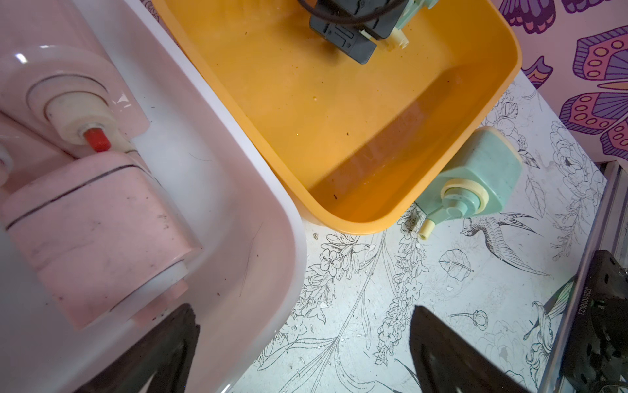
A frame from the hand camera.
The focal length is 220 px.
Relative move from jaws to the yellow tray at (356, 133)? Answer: 6.0 cm to the right / 3.2 cm up / 18.6 cm forward.
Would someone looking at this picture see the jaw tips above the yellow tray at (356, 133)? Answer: No.
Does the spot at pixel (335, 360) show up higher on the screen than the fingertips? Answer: No.
